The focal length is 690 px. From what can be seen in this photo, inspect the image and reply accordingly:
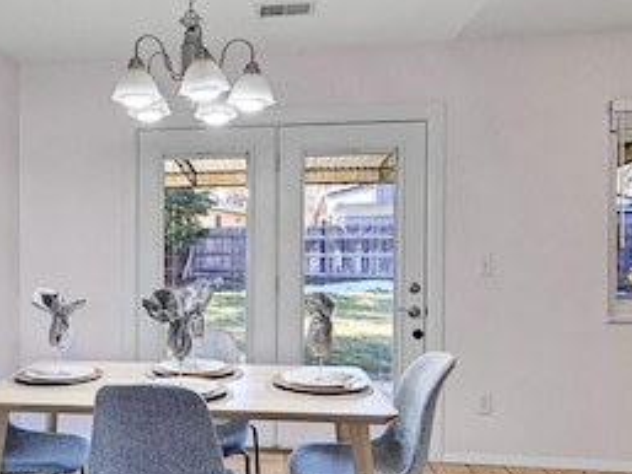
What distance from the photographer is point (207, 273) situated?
3.95m

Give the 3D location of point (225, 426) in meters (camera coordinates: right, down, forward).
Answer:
(-0.39, 0.79, 2.81)

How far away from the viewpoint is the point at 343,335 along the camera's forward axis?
3.93 meters

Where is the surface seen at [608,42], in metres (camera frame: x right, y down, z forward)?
(1.43, -0.98, 3.98)

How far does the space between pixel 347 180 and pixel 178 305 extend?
1829mm

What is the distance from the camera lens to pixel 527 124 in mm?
3981

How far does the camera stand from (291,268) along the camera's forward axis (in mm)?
3935

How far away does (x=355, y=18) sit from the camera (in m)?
3.47

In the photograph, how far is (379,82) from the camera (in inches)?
157

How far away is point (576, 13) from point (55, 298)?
2.81 m

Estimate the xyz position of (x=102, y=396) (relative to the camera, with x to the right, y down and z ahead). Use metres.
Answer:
(-0.57, 0.43, 1.75)

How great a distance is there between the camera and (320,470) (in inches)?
89.5

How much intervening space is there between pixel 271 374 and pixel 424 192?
1.71 metres

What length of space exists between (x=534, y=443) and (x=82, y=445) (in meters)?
2.56

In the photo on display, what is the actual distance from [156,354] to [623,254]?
8.46ft

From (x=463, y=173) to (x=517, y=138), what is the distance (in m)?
0.32

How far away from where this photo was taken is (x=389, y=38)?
3825 millimetres

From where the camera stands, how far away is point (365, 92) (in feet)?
13.0
